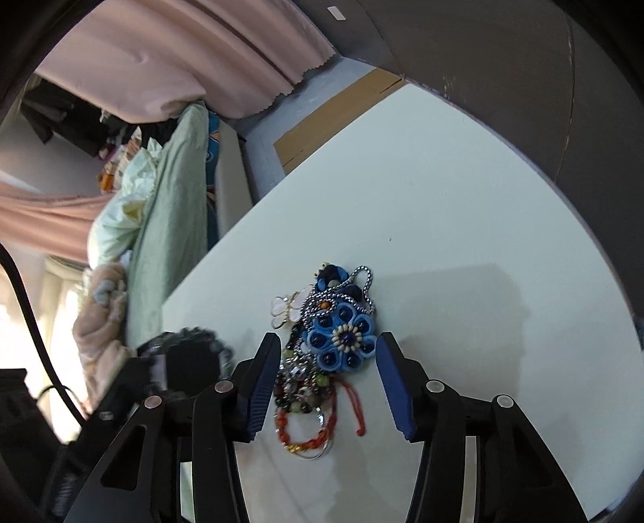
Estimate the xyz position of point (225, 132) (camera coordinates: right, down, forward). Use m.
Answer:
(-0.512, -0.741, 1.043)

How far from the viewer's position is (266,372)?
90 mm

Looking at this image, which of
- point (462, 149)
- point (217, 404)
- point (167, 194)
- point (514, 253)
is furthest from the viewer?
point (167, 194)

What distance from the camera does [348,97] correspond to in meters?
0.90

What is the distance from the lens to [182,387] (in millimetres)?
164

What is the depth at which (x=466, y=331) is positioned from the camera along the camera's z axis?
0.11 meters

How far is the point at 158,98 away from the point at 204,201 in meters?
0.89

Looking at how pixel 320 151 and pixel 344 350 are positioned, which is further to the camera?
pixel 320 151

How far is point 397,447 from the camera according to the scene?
0.359 feet

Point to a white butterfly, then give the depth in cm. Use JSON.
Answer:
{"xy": [287, 307], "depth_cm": 17.6}

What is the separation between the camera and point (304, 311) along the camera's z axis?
14.5cm

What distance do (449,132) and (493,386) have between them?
0.16 m

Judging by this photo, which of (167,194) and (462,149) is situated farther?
(167,194)

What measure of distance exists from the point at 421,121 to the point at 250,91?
1.42 meters

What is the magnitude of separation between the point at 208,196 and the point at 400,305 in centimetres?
74.2

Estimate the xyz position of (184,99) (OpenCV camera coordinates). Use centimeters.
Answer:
(-73.3, -92.9, 88.8)

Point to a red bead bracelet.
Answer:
[303,436]

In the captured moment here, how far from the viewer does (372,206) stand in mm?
159

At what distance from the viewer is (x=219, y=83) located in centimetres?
95.1
